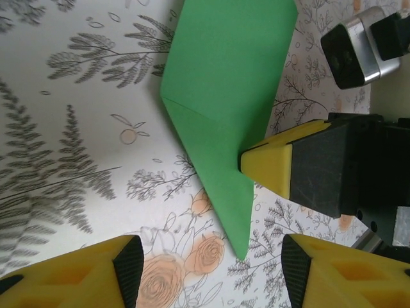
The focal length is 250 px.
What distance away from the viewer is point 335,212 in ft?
0.504

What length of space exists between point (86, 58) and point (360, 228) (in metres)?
0.384

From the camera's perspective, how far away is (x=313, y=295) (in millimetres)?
68

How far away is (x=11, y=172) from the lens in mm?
101

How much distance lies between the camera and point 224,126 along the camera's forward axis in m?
0.166

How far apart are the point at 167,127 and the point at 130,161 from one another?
29mm

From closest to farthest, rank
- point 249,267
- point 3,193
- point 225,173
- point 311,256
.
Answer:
point 311,256, point 3,193, point 225,173, point 249,267

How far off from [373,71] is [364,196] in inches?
2.97

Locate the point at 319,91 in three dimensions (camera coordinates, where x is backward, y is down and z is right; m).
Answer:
(-0.244, -0.062, 0.110)

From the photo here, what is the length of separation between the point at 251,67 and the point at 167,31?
6.4cm

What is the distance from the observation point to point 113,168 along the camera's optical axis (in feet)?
0.416

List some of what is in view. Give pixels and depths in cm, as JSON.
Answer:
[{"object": "paper", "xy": [224, 96], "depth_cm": 16.3}]

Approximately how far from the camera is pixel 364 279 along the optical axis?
0.225 ft

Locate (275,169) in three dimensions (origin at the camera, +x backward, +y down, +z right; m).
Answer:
(-0.155, 0.009, 0.042)

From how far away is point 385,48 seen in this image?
139 mm

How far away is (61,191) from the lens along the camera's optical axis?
113 millimetres

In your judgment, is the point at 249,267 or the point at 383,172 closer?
the point at 383,172

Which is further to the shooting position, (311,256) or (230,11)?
(230,11)
